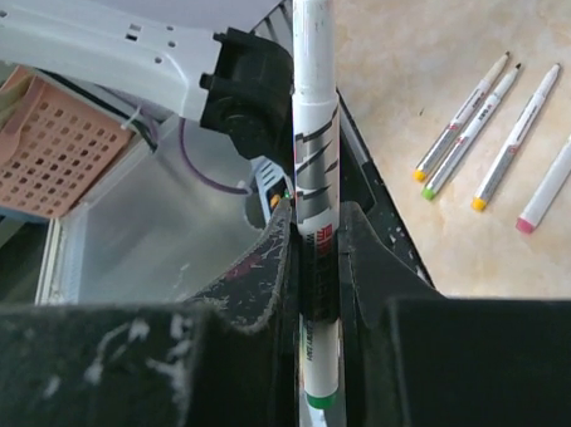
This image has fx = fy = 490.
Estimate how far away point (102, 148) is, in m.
0.803
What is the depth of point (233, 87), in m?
0.387
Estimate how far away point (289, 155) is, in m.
0.450
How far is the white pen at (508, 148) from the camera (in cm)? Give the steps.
Physical size ≈ 12.7 cm
Edge pixels: (476, 208), (556, 64)
Size in the image = √((556 − 476)² + (208 − 64)²) = 165 px
Distance from the camera = focal length × physical size ÷ size in the image = 490 × 12.7 ÷ 165 = 37.7 cm
